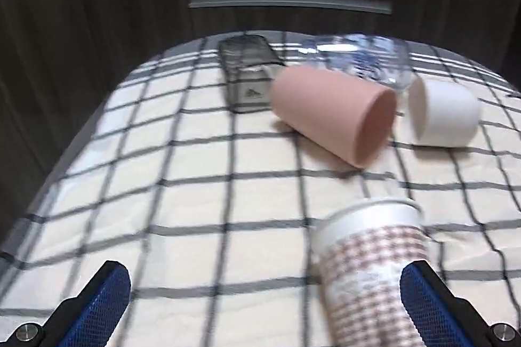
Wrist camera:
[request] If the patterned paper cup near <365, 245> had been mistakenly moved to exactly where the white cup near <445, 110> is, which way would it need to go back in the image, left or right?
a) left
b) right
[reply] a) left
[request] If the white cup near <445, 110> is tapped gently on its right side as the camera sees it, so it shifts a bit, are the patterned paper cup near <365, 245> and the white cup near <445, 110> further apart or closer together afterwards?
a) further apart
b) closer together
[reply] b) closer together
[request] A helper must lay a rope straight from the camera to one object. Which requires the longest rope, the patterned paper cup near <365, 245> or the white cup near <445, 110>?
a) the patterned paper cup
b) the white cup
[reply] b) the white cup
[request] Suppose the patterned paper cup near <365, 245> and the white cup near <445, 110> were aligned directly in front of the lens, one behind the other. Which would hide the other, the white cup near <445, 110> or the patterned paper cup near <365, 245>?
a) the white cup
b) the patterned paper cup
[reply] b) the patterned paper cup
